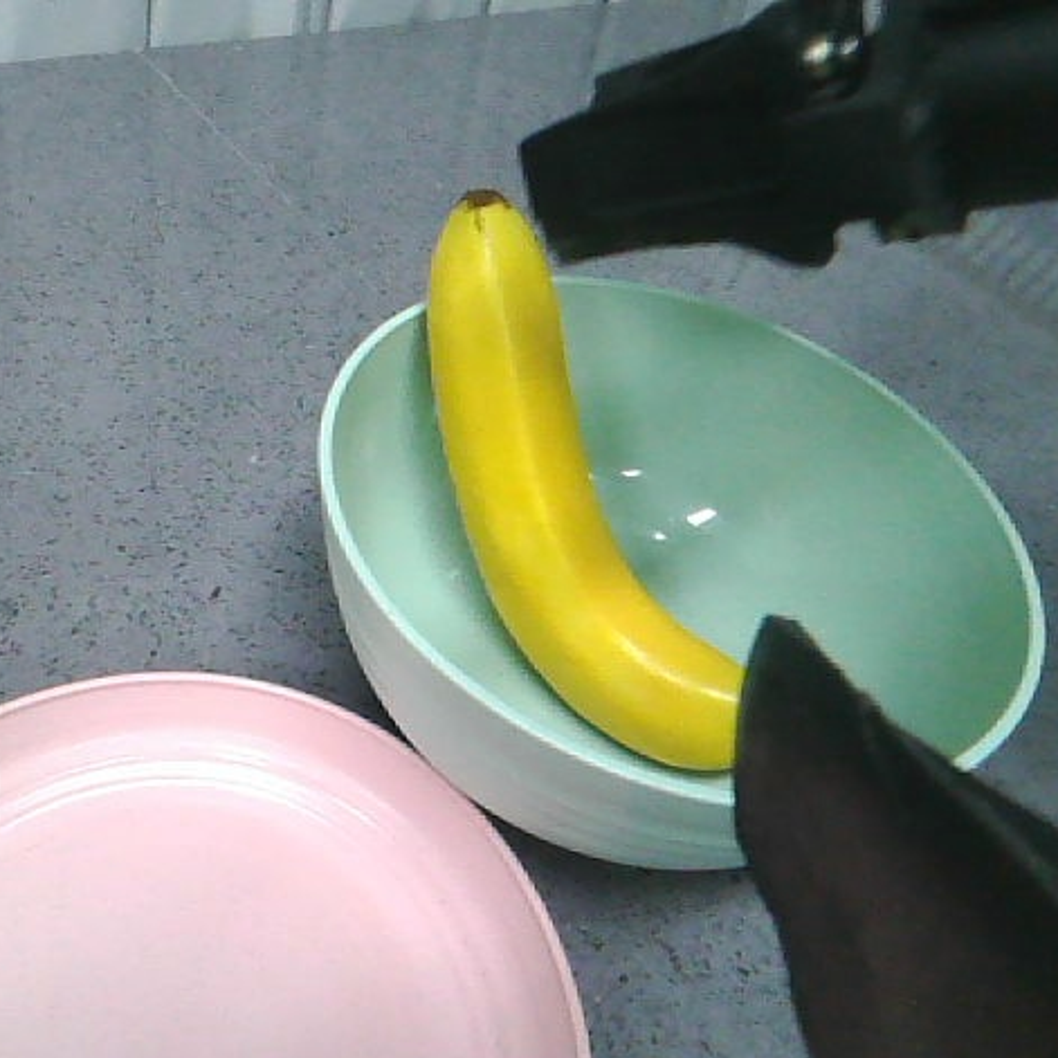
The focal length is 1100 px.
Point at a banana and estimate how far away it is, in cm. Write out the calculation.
Location: (636, 675)
Edge pixels: (435, 251), (679, 766)
Size in pixels = sqrt((679 - 435)**2 + (766 - 251)**2) = 570 px
Actual size ~ 16.3 cm
Distance from the camera = focal length * actual size / size in pixels = 1100 * 16.3 / 570 = 31.5 cm
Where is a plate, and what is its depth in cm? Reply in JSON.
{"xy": [227, 881], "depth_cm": 29.2}
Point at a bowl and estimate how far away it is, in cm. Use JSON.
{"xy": [771, 484], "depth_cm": 37.6}
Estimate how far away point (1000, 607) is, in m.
0.294
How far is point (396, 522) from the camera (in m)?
0.355
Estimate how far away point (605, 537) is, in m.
0.328
